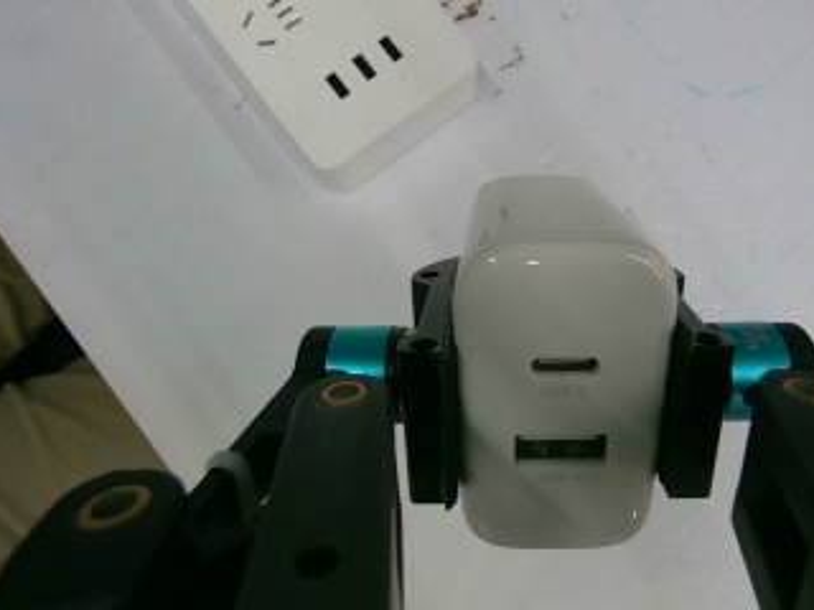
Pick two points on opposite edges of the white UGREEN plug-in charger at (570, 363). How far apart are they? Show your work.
True span ≈ 3.2 cm
Opposite edges: (459, 363), (667, 363)
Apparent span = 667 − 459 = 208 px
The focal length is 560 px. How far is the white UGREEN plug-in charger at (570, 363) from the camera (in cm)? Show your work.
Distance = focal length × true span ÷ apparent span = 560 × 3.2 ÷ 208 = 8.6 cm
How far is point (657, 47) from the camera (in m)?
0.27
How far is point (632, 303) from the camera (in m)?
0.08
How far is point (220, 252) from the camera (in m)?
0.25
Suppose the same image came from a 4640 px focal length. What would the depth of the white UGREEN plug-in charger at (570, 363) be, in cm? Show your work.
Distance = focal length × true span ÷ apparent span = 4640 × 3.2 ÷ 208 = 71.4 cm
